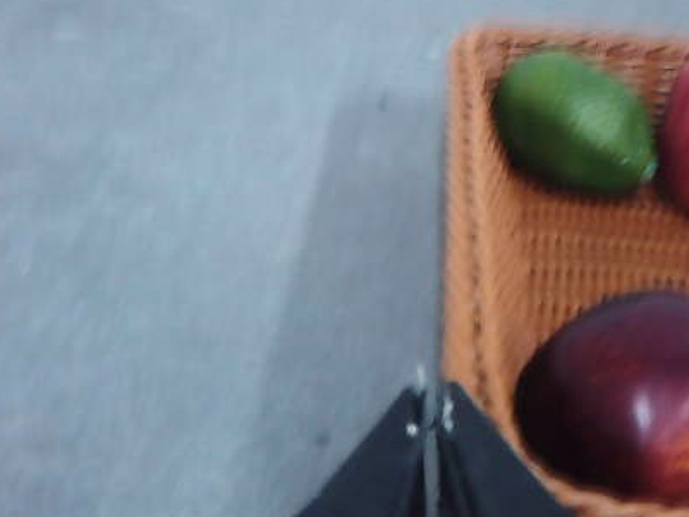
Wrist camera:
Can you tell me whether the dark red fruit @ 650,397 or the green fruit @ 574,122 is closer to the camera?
The dark red fruit, I think.
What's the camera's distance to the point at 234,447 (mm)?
About 262 mm.
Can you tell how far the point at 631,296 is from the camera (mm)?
It's about 215 mm away.
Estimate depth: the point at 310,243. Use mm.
I'd say 351 mm.
